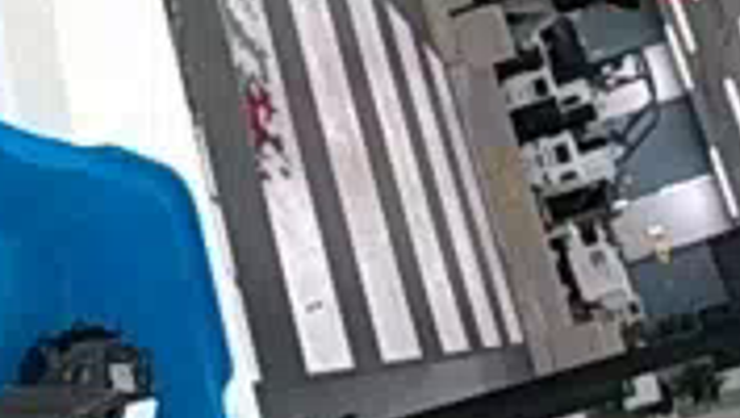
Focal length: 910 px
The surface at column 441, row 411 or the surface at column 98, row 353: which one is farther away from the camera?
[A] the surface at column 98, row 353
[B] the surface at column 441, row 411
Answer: B
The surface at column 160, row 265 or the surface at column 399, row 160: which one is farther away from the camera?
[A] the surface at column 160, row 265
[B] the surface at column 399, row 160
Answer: B
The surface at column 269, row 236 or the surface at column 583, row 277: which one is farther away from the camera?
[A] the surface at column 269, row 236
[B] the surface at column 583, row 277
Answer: B
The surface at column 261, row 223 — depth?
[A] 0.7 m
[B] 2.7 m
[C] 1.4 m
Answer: B
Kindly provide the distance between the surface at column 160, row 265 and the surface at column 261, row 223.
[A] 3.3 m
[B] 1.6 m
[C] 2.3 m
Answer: C
